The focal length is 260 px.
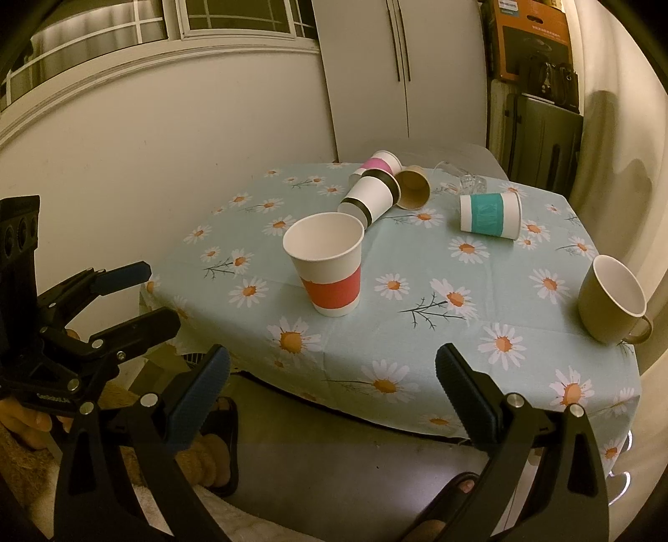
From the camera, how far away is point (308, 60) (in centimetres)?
113.2

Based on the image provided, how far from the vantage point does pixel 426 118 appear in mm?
1266

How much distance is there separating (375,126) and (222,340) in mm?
1600

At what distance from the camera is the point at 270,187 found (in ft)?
1.894

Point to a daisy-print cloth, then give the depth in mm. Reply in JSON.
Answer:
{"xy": [417, 333], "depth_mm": 238}

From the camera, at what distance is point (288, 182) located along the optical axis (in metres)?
0.579

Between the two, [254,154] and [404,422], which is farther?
[254,154]

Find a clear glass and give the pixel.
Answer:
[459,177]

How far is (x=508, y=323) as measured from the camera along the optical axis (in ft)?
0.727

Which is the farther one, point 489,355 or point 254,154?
point 254,154

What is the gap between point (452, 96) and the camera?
109.0 centimetres

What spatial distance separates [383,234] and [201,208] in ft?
2.382

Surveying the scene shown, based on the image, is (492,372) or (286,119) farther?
(286,119)

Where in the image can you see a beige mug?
(611, 298)

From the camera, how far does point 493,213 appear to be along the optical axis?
11.42 inches

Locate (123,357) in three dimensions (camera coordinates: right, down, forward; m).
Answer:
(-0.099, 0.039, 0.088)

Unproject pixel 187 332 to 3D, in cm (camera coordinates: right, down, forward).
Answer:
(-24.1, 9.4, 37.5)

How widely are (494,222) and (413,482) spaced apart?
0.543 m

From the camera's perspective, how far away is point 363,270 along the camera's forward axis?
317 millimetres

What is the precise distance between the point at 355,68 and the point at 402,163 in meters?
1.083
